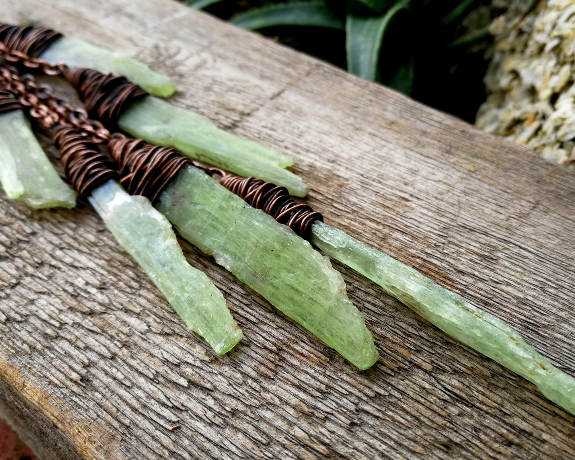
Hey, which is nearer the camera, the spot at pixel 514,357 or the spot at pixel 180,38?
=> spot at pixel 514,357
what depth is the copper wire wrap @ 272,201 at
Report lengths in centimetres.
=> 10.9
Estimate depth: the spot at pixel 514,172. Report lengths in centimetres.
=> 12.0
